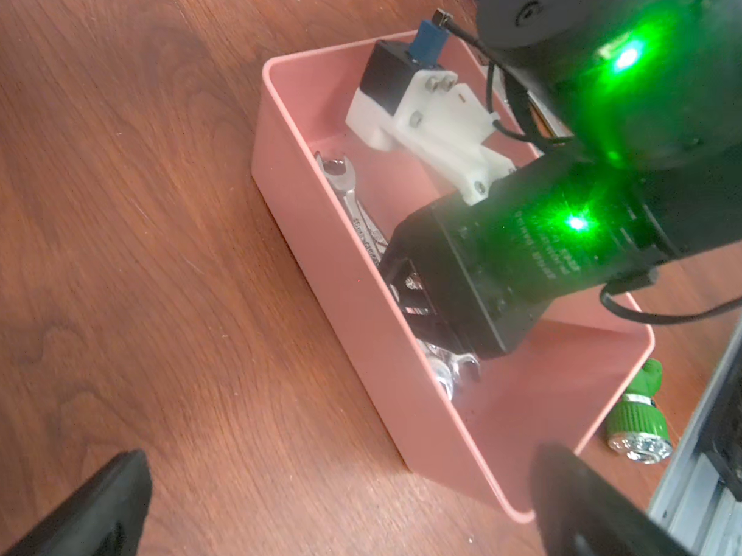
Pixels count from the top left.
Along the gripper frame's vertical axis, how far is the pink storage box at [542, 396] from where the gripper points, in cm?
Down: 11.4 cm

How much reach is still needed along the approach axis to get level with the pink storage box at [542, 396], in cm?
11.6 cm

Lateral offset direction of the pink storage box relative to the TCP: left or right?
Right

